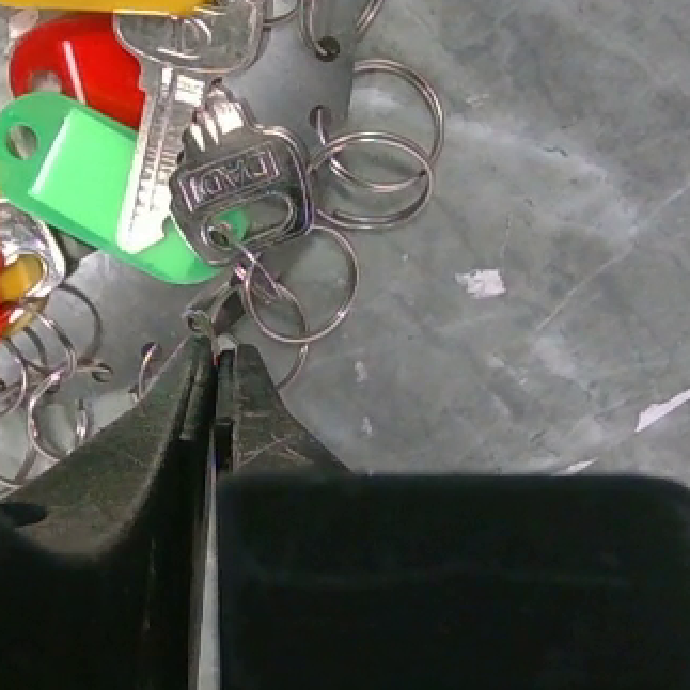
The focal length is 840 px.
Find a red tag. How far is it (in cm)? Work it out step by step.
Location: (77, 54)
Edge pixels: (18, 42), (139, 77)
Size in pixels = √((139 - 18)² + (77 - 42)²) = 126 px
True size ≈ 2.3 cm
Distance from the camera = focal length · true size / size in pixels = 840 · 2.3 / 126 = 15.3 cm
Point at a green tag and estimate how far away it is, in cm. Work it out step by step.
Location: (58, 154)
Edge pixels: (82, 240), (136, 137)
Size in pixels = √((136 - 82)² + (240 - 137)²) = 116 px
True size ≈ 2.1 cm
Distance from the camera = focal length · true size / size in pixels = 840 · 2.1 / 116 = 15.2 cm
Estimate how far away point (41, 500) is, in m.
0.080
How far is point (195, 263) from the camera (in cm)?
15.5
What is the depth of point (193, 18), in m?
0.144
